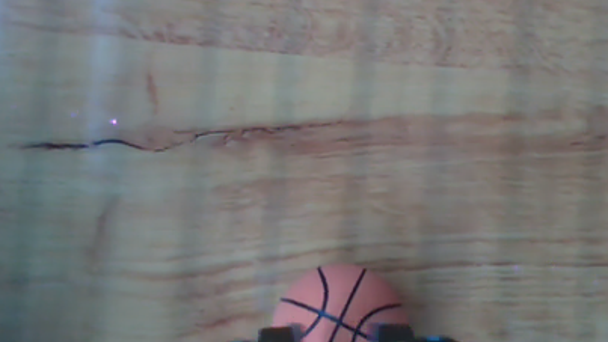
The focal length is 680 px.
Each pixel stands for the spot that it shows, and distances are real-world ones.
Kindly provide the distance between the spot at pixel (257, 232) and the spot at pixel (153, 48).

~10.7 cm

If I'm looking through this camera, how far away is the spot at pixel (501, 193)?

~34.3 cm

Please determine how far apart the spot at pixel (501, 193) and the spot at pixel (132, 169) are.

~18.7 cm

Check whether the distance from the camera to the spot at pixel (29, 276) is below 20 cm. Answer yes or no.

no

